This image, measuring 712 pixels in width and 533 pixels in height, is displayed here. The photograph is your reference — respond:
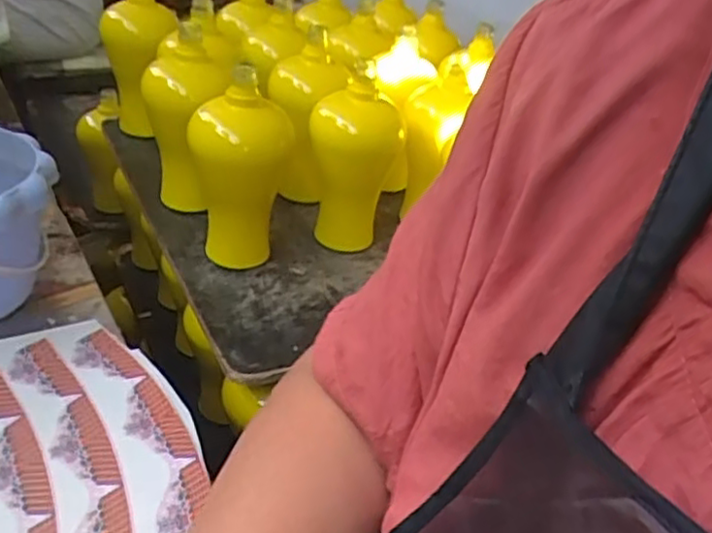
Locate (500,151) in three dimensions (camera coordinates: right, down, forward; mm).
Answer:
(52, -41, 249)

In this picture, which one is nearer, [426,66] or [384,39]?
[426,66]

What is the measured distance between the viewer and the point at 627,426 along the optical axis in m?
0.207

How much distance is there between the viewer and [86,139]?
3.900ft

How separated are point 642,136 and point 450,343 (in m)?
0.101

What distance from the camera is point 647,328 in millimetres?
208

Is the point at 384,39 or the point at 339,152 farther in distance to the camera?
the point at 384,39

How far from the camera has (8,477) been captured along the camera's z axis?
1.356ft

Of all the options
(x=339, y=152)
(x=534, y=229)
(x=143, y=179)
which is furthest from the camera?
(x=143, y=179)

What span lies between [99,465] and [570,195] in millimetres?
336

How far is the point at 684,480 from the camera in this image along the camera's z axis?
7.72 inches

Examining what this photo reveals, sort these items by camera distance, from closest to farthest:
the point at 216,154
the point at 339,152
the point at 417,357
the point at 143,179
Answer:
1. the point at 417,357
2. the point at 216,154
3. the point at 339,152
4. the point at 143,179

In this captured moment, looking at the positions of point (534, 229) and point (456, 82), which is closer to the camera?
point (534, 229)

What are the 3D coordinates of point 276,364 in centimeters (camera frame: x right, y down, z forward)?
(-7.1, 8.8, 62.1)

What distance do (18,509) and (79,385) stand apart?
9.9 centimetres

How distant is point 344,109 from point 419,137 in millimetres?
102

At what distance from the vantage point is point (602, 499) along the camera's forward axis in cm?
19.8

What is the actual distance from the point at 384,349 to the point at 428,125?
0.497 metres

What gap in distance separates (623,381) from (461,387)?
0.063 meters

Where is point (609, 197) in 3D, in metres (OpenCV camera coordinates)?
(0.081, -0.022, 0.222)

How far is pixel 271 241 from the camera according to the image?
79.6 centimetres

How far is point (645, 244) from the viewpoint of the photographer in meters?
0.206

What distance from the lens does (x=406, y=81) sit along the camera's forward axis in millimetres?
861
